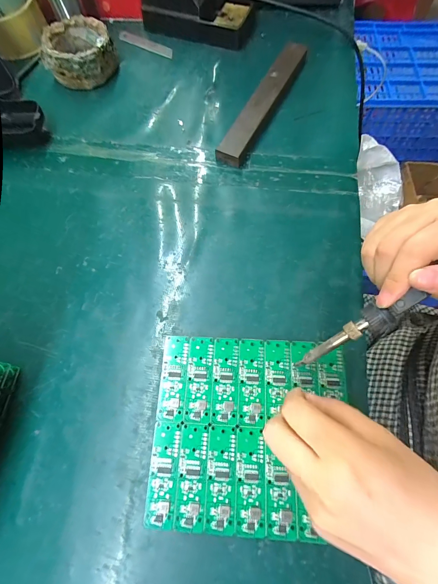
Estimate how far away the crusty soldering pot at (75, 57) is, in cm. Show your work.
Edge pixels: (40, 52), (117, 52)
Actual size ≈ 10.3 cm
Apparent size = 117 − 40 = 77 px
Focal length ≈ 280 px
Distance from the camera = focal length × actual size ÷ apparent size = 280 × 10.3 ÷ 77 = 37.5 cm
